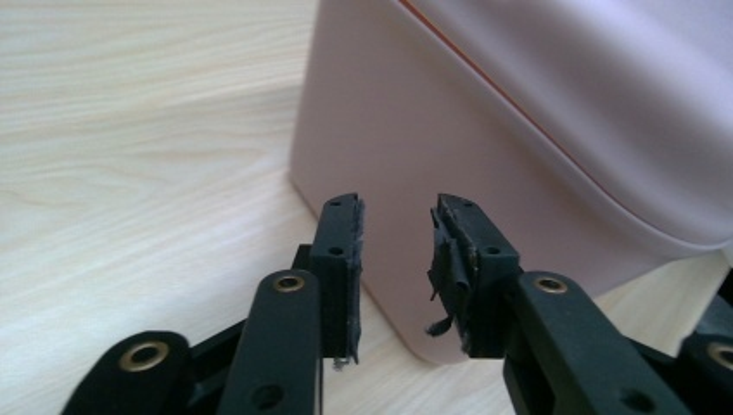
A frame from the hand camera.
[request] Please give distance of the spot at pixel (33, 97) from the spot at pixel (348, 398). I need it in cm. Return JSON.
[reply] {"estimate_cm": 23.0}
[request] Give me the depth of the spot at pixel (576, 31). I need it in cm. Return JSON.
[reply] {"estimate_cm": 8.9}
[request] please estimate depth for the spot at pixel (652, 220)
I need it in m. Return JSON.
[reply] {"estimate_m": 0.089}
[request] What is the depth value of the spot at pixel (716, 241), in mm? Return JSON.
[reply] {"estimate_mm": 90}
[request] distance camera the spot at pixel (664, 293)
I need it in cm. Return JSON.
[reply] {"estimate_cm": 26.8}
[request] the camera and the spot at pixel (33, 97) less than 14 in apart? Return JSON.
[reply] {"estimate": true}
